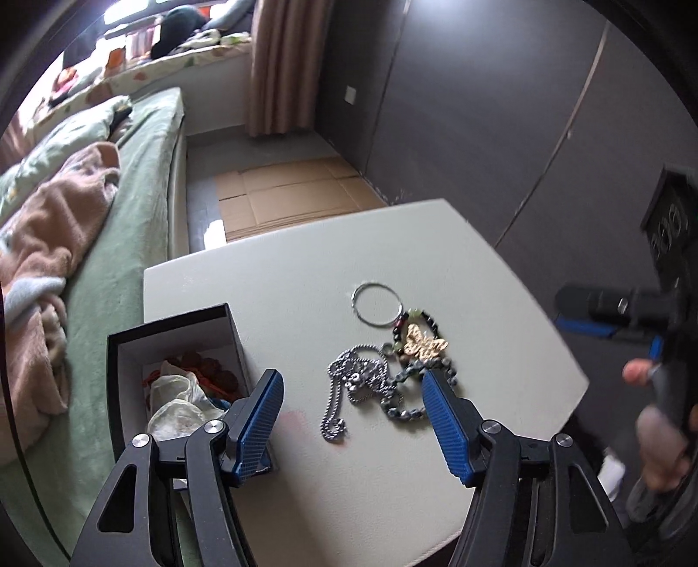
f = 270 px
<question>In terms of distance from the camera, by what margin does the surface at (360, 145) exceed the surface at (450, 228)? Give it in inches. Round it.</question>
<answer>approximately 30 in</answer>
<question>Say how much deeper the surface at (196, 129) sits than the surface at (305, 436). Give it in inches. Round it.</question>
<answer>approximately 38 in</answer>
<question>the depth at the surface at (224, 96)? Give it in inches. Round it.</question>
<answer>approximately 42 in</answer>
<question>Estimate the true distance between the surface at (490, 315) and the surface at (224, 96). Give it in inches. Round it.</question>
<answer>approximately 66 in</answer>
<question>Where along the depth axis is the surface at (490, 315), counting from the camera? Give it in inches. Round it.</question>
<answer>approximately 11 in</answer>
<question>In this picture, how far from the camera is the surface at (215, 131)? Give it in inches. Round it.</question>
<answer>approximately 48 in</answer>
